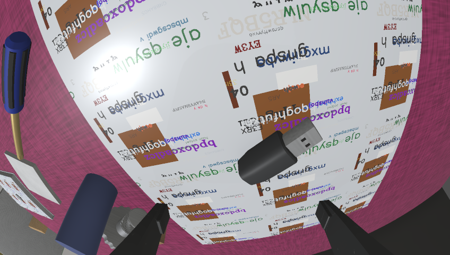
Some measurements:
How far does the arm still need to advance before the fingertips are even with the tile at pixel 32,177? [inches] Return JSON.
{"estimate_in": 1.4}

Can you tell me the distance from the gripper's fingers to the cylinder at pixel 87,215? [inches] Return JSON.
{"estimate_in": 4.7}

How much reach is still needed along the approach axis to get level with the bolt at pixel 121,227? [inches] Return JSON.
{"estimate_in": 0.8}

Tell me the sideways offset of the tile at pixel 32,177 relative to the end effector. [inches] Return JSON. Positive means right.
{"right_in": -10.3}

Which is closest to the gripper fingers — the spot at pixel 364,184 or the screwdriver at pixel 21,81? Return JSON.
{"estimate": "spot at pixel 364,184"}

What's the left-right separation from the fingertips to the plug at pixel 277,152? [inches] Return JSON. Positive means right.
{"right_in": 0.3}

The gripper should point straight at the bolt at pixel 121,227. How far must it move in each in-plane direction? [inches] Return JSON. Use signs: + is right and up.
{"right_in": -4.0, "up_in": -1.9}

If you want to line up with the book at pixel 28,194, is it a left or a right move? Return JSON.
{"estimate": "left"}

